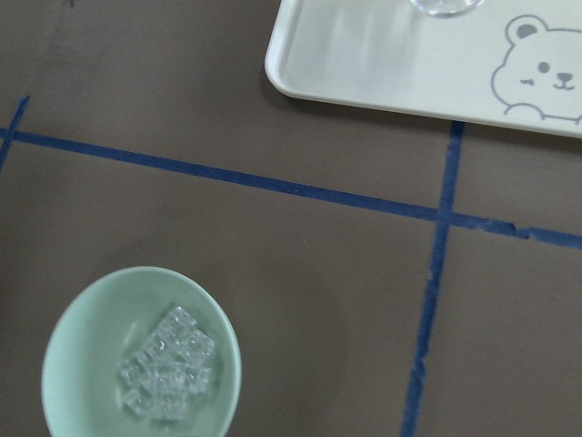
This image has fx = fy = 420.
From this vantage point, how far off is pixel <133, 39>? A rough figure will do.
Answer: 40 centimetres
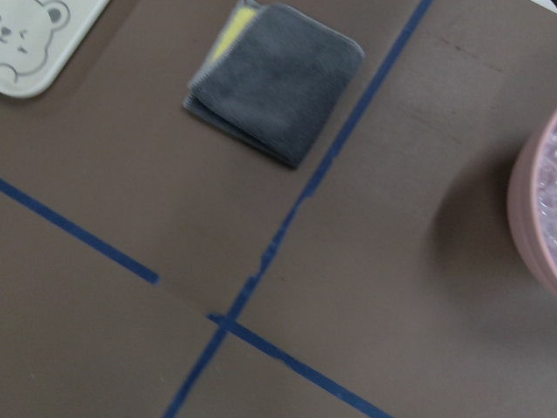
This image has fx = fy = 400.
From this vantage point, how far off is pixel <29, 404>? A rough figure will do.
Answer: 34 centimetres
